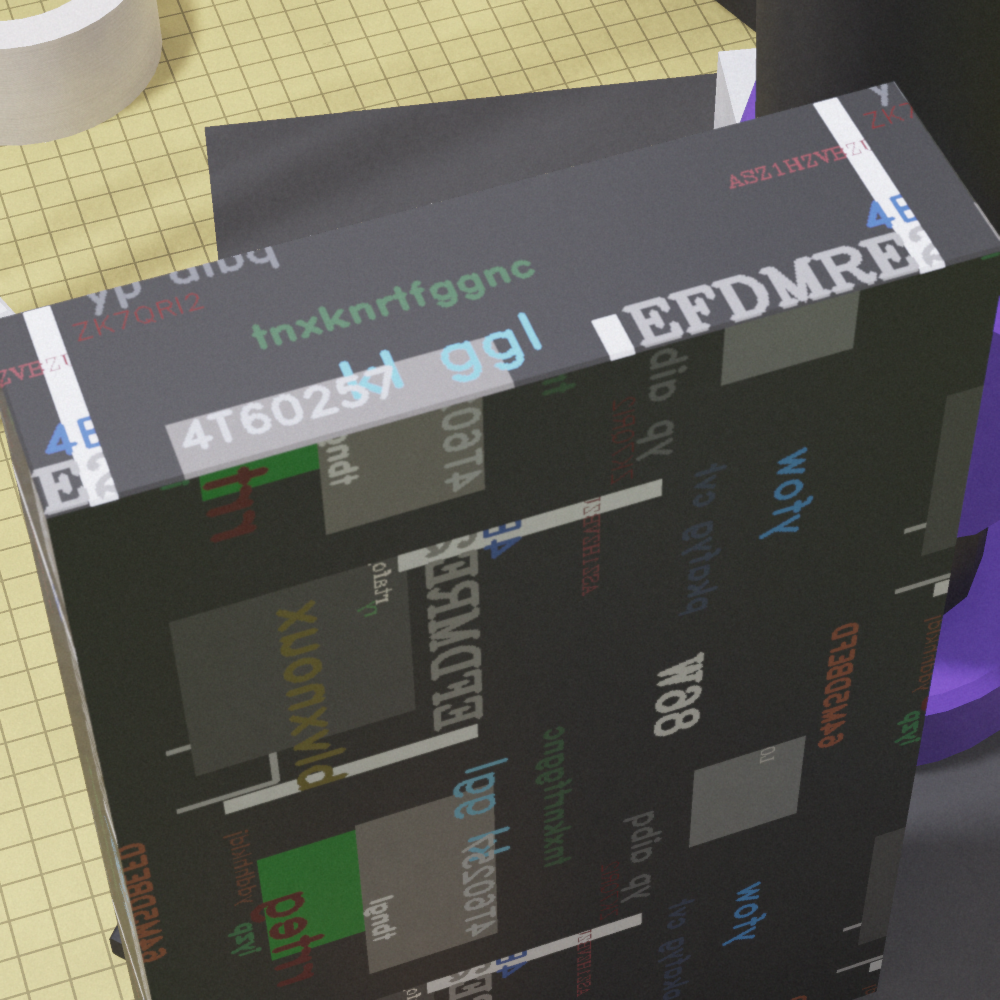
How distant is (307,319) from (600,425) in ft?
0.212

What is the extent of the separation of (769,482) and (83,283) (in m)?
0.458

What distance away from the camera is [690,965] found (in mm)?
772

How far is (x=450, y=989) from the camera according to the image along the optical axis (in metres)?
0.736

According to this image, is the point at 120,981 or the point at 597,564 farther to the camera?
the point at 120,981

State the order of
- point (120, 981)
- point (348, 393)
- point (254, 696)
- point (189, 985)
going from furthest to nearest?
1. point (120, 981)
2. point (189, 985)
3. point (254, 696)
4. point (348, 393)

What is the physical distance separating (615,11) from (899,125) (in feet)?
1.683

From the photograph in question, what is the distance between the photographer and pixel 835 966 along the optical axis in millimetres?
804

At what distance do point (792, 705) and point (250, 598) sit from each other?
0.166 m

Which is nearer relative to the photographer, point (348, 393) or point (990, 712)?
point (348, 393)

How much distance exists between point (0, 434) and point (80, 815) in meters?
0.163

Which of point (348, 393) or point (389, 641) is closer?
point (348, 393)

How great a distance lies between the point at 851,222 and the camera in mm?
592

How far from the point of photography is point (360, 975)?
0.714 meters

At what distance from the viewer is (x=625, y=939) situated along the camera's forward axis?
2.456 feet

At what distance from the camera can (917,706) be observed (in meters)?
0.712

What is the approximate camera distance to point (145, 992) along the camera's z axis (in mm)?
709

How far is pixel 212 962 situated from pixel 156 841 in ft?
0.193

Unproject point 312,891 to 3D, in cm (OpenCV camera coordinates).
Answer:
(-4.5, 9.5, 67.7)

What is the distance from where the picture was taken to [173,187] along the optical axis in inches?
41.30

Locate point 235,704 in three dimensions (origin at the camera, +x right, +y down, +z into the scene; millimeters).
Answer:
(-58, 45, 610)

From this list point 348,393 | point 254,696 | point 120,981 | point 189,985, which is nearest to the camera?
point 348,393

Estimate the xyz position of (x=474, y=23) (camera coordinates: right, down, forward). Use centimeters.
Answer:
(-1.0, -18.8, 110.6)
